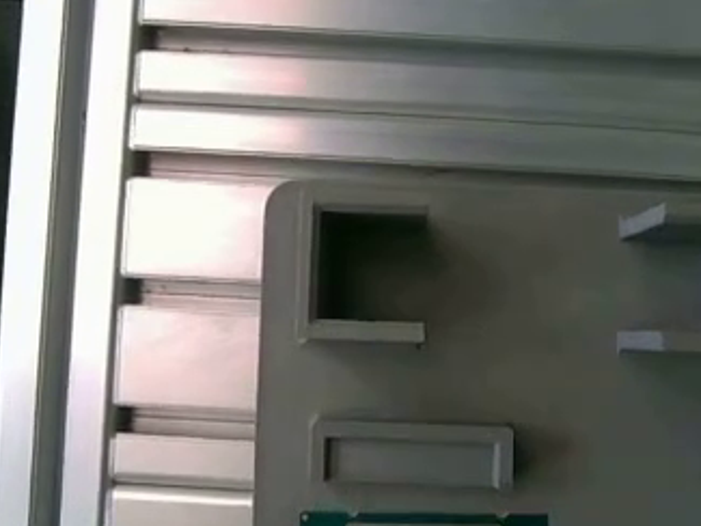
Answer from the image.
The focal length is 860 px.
Query: Now find how far the surface at column 669, row 59 is from the surface at column 281, row 192. (Unit: cm) Leave out the unit.
Result: 12.9
Query: the depth at the surface at column 285, row 307 (cm)? Leave out the unit.
Result: 25.9
Query: What depth would a depth sensor at the camera report for the surface at column 466, row 167 (cm)? Leave out the unit.
Result: 26.8
Query: How far off is the surface at column 466, row 167 from the surface at column 527, row 361 (cm)? Leave out the unit.
Result: 6.3
Query: Please determine how far apart the surface at column 285, row 307 and the surface at column 568, row 123 are. (Unit: cm) Leave out the unit.
Result: 10.5
Query: Distance of the surface at column 203, row 511 from the lens (cm)? Leave out the unit.
Result: 26.2
Query: So how far away from us is the surface at column 527, row 361 in this picture (cm)? Leave out the unit.
Result: 25.6
Query: I'm checking: the surface at column 281, row 192 further than 45cm from the camera?
Result: No
